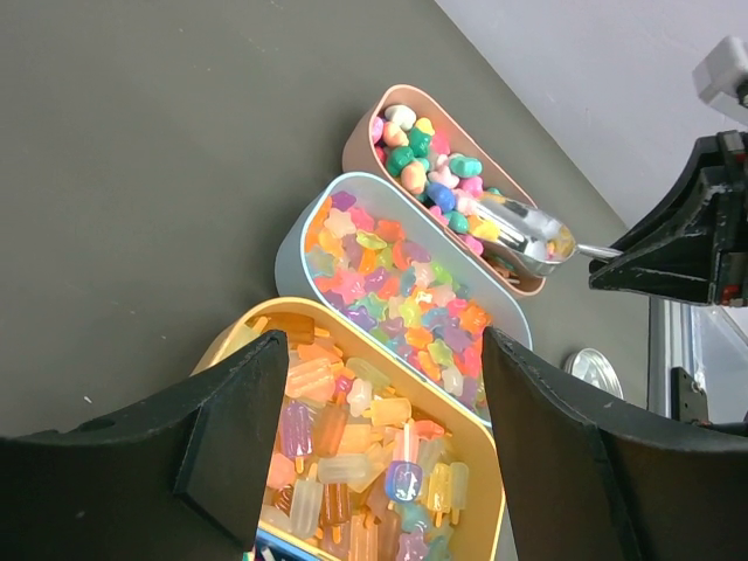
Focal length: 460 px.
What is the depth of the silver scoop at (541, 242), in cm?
36.2
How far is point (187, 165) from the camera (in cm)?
25.8
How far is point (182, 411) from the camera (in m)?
0.081
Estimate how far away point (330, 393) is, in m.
0.245
